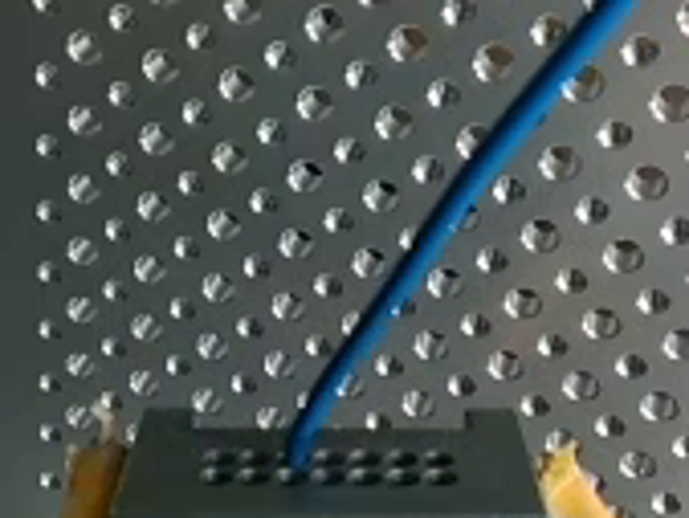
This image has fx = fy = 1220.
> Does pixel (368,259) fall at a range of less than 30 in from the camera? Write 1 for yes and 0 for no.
1
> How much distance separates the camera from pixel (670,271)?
11.7 in
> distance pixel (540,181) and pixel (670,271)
1.5 in
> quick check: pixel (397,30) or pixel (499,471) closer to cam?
pixel (499,471)
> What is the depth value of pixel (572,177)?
11.5 in
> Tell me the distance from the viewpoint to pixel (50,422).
14.8 in
